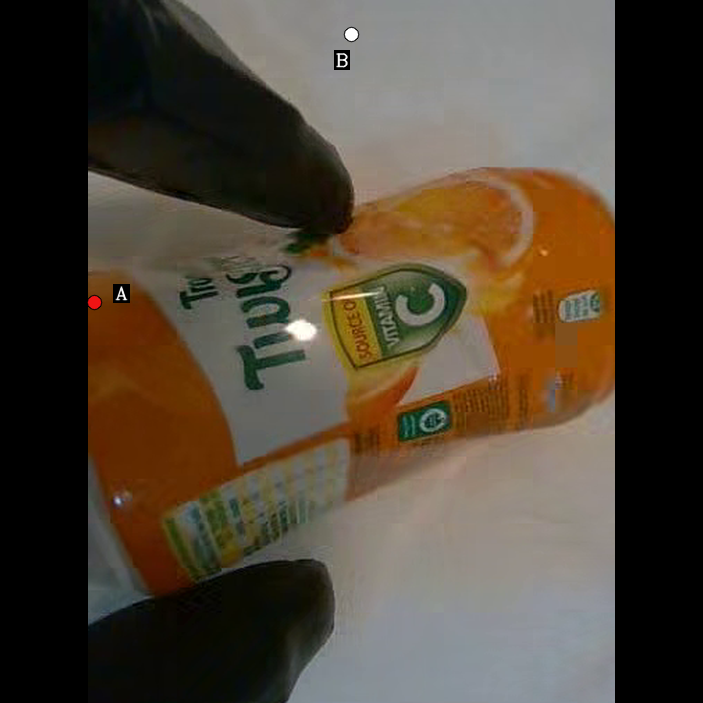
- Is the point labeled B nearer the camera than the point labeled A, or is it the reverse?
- The point labeled A.
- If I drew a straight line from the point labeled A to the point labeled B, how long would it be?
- 0.100 m.
